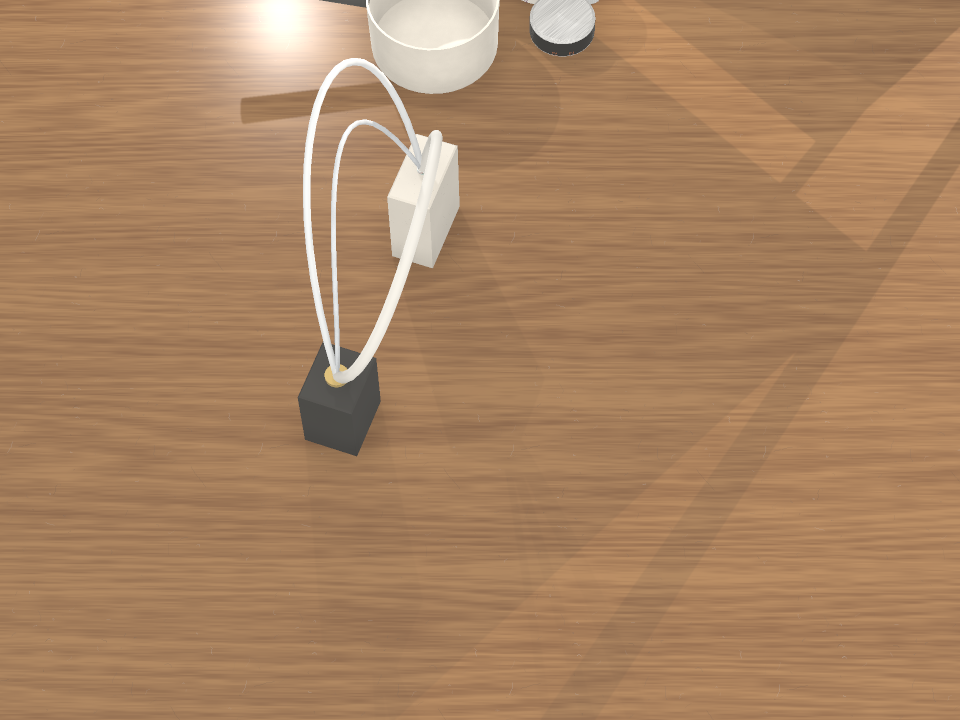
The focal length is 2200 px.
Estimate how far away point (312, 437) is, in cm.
256.8
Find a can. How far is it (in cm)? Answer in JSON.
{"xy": [562, 26], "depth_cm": 283.3}
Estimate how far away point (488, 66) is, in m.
2.840
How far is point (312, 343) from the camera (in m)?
2.647
